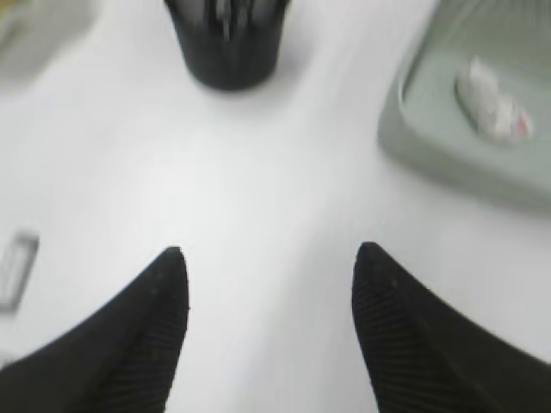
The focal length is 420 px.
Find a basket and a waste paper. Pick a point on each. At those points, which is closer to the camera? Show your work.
Basket: pixel (430, 145), depth: about 25.9 cm
Waste paper: pixel (491, 105), depth: about 32.4 cm
Compare the depths: 25.9 < 32.4
Closer to the camera: basket
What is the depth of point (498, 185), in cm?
28.4
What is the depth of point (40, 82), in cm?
32.6
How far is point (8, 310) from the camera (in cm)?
29.4
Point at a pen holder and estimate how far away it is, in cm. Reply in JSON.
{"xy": [228, 39], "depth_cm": 26.6}
